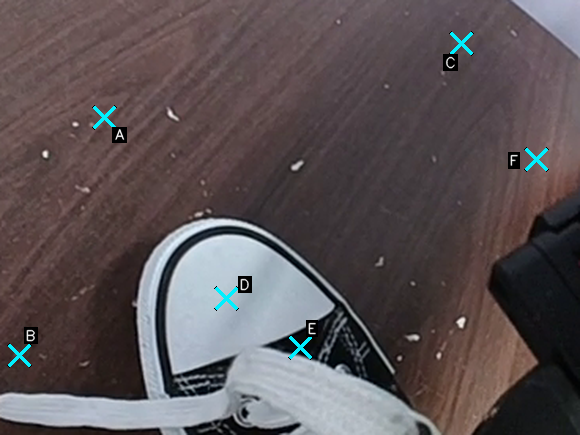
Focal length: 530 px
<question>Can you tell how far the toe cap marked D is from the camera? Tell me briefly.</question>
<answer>Roughly 18.0 cm.</answer>
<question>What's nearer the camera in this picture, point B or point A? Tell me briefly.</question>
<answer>Pretty sure it's point B.</answer>
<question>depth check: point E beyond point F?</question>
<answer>no</answer>
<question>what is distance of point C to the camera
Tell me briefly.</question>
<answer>I'd say 39.7 cm.</answer>
